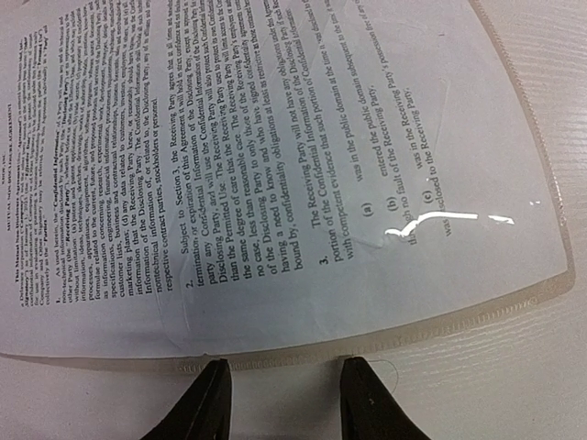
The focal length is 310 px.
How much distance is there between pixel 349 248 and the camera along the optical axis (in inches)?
3.94

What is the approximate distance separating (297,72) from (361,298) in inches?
3.35

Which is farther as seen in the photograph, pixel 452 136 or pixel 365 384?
pixel 452 136

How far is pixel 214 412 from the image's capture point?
0.254ft

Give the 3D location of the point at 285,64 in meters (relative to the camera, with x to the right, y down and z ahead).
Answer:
(0.000, -0.058, 0.112)

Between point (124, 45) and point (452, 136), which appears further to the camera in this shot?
point (124, 45)

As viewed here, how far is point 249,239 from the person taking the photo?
0.10m

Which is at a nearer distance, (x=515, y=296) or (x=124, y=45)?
(x=515, y=296)

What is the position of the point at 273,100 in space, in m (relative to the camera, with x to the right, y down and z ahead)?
(-0.004, -0.042, 0.111)

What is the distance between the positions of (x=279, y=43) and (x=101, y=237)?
4.26 inches

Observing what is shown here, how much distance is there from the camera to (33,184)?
0.412ft

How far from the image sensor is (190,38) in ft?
0.40

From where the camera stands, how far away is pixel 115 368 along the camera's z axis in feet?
0.35

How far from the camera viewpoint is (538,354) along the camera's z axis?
83 mm

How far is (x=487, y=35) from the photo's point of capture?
0.337ft

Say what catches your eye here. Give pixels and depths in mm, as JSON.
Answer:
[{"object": "file", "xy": [275, 174], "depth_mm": 107}]

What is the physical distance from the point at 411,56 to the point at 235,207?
90 millimetres

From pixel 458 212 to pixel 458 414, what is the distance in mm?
75
